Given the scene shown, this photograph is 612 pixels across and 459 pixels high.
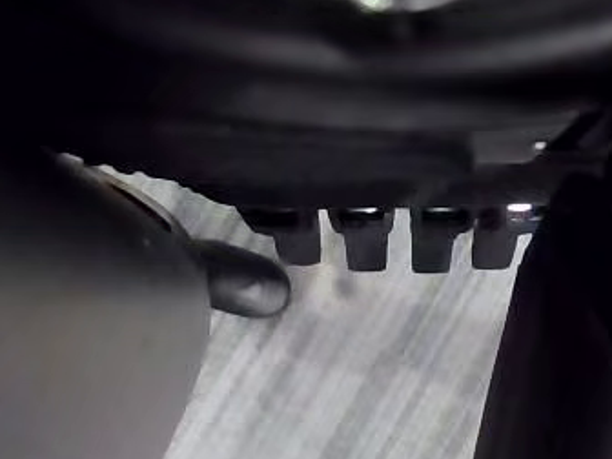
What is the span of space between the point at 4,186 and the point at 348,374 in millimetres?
525

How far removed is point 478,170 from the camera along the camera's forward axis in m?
0.067

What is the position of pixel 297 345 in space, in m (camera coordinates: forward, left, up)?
(0.595, 0.009, -0.127)

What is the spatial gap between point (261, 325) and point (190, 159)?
536mm

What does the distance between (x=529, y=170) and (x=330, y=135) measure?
2.5cm

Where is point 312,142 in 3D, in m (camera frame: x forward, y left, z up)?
(0.062, -0.001, 0.009)

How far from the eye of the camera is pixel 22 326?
0.111m

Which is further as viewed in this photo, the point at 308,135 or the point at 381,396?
the point at 381,396

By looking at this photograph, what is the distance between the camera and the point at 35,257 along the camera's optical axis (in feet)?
0.372

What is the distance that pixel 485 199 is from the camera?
0.256 ft

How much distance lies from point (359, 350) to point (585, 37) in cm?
57.2

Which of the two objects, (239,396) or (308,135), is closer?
(308,135)

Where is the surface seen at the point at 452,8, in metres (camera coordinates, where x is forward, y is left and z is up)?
(0.046, -0.012, 0.018)

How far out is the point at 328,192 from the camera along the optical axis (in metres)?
0.085

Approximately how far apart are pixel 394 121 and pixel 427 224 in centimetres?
7.0

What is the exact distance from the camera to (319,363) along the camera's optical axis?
1.953 ft

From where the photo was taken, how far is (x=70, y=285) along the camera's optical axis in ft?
0.409

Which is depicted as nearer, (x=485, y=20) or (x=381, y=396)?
(x=485, y=20)

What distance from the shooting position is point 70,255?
12.5cm

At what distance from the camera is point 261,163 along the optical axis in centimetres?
7.2

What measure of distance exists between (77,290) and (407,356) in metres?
0.510
